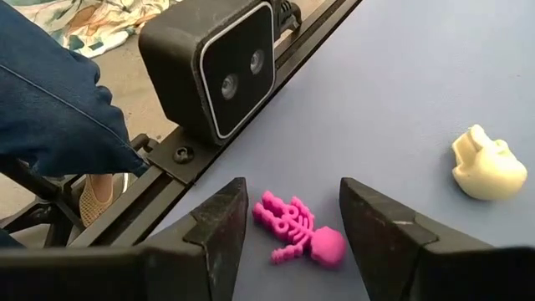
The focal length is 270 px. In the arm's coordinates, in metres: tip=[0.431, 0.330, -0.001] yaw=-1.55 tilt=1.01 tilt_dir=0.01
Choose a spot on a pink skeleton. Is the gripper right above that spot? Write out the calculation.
Pink skeleton: at (298, 232)
Spot straight below the gripper: (293, 198)
Gap right in the picture ≈ 0.000 m
Gap up in the picture ≈ -0.017 m
Picture right, in the arm's axes = (cos(yaw), sin(yaw)) = (cos(-1.55), sin(-1.55)) = (0.021, -1.000)
Picture up, in the arm's axes = (-sin(yaw), cos(yaw)) = (1.000, 0.021)
Move = gap right × picture right + gap up × picture up = 0.000 × (0.021, -1.000) + (-0.017) × (1.000, 0.021) = (-0.017, 0.000) m
Target = tip + move = (0.431, 0.330) + (-0.017, 0.000) = (0.414, 0.330) m
Distance to move = √((-0.017)² + 0.000²) = 0.017 m
Lined up (within 0.02 m)? 0.017 < 0.02, so yes
